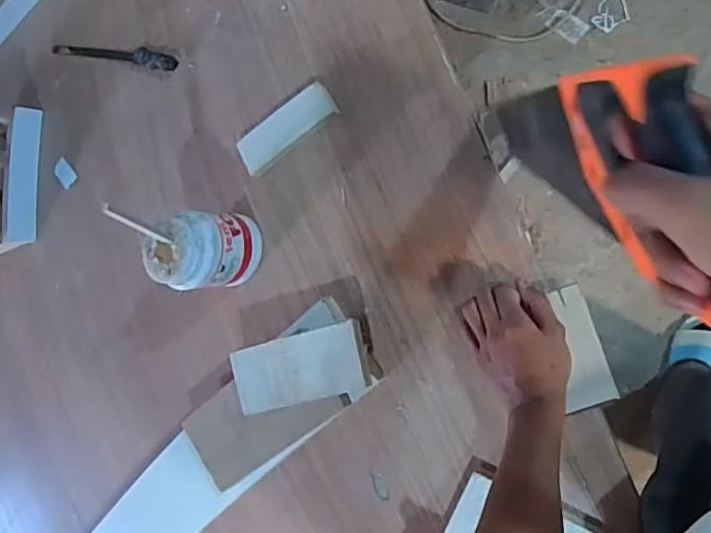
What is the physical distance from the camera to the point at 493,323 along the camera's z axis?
567mm

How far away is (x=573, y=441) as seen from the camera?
23.49 inches

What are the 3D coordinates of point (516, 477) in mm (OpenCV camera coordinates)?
(121, 161, 456)

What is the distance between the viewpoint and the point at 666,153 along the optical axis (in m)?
0.226

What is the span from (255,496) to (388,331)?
0.895 ft

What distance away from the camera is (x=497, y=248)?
627 millimetres

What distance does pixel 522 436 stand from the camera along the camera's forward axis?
0.505m

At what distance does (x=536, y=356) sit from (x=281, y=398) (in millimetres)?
277

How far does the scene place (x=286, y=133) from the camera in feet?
2.302

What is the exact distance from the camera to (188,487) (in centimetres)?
76.8

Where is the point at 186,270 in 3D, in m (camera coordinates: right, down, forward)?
(-0.173, -0.004, 0.635)

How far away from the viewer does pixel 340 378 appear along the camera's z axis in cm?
65.2

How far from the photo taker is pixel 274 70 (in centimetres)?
74.2

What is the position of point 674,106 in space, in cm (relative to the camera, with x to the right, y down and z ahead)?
(11.6, -6.7, 22.1)
